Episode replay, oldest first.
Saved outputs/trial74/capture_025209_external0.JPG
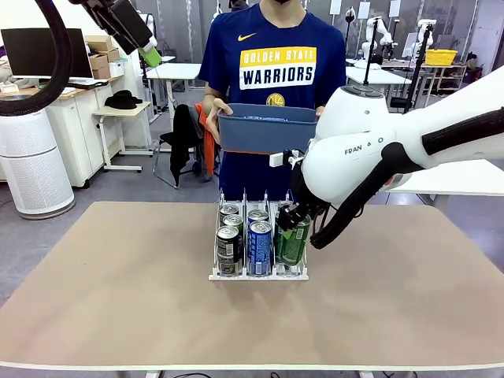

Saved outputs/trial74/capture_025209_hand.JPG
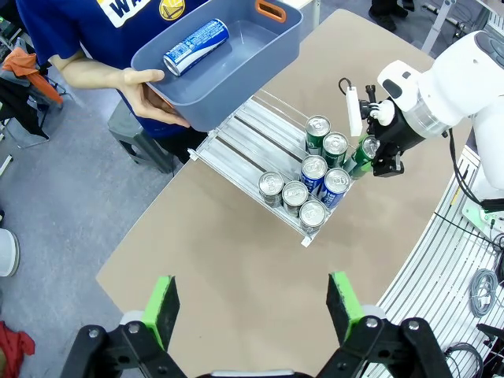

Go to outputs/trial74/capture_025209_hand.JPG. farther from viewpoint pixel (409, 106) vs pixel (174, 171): Pixel (174, 171)
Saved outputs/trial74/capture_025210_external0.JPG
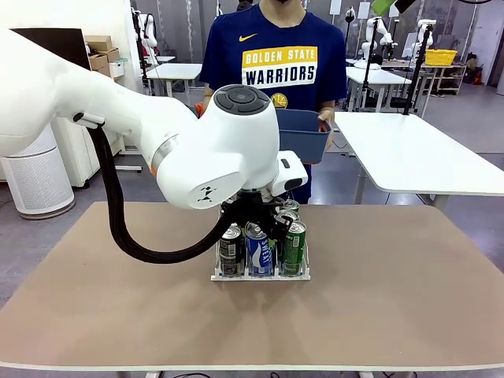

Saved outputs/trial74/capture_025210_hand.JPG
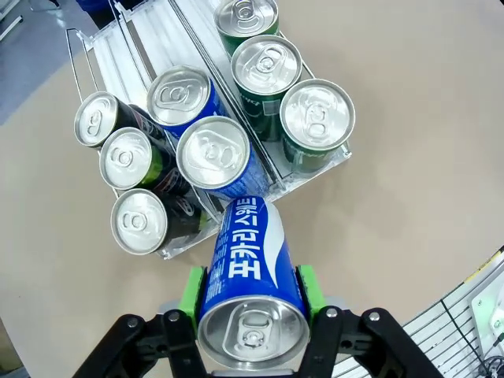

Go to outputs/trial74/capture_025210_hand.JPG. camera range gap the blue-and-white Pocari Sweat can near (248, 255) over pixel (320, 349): 5 centimeters
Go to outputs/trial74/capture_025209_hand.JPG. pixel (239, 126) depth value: 74 centimeters
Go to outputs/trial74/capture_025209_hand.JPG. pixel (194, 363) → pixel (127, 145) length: 133 centimeters
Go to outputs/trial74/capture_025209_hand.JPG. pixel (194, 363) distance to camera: 59 centimeters
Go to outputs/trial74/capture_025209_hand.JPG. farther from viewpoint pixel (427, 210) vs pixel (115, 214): Pixel (115, 214)
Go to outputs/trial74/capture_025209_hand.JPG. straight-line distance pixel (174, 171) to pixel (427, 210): 144 centimeters
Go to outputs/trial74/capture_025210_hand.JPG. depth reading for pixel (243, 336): 11 centimeters
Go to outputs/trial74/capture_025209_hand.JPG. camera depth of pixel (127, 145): 156 centimeters
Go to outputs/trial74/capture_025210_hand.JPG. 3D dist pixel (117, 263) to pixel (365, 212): 32 centimeters
